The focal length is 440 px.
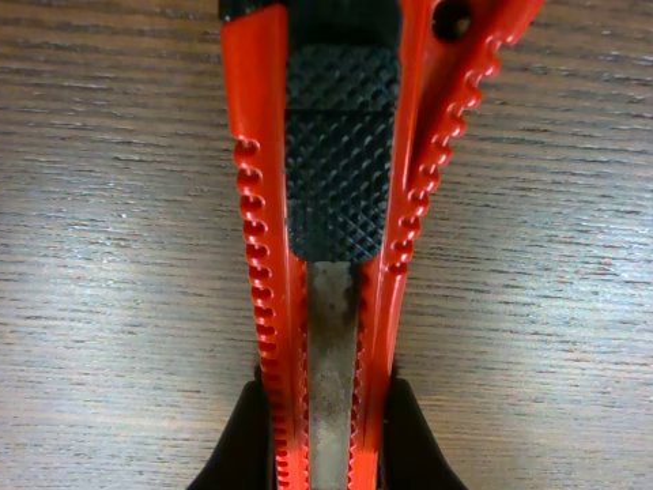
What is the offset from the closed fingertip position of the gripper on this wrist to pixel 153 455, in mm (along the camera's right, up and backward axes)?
(-44, -20, -18)

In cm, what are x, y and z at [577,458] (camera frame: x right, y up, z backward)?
(6.4, -5.5, -11.1)

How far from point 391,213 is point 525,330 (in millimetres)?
47

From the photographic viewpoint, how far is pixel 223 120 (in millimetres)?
67

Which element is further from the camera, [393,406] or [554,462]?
[554,462]

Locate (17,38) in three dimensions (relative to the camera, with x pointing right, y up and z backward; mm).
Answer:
(-42, 28, -60)

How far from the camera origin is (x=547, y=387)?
0.10 meters

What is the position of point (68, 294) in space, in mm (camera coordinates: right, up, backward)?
(-49, -10, -85)

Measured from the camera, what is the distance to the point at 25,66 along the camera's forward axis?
0.06 meters

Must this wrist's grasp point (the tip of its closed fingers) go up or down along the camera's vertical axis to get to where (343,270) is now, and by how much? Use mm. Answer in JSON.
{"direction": "up", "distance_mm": 30}

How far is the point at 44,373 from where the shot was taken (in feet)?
0.32

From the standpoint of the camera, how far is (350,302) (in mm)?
72

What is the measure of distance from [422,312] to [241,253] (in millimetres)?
36

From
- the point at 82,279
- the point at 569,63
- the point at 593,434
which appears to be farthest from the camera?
the point at 593,434

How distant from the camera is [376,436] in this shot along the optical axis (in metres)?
0.08

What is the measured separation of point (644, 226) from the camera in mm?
75

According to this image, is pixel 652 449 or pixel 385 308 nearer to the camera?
pixel 385 308

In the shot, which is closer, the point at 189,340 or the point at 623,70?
the point at 623,70

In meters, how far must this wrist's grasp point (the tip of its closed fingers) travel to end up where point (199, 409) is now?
0.03

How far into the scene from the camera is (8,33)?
6.0 centimetres

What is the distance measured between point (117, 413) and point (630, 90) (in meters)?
0.12

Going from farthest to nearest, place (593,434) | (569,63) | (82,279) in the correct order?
(593,434)
(82,279)
(569,63)

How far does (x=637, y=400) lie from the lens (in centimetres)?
9.9

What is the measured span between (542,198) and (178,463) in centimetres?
10.7

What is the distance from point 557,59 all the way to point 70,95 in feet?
0.23

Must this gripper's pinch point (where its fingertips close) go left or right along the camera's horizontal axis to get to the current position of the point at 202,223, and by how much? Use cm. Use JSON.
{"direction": "left", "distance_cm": 2.1}

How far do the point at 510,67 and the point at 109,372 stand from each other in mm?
97
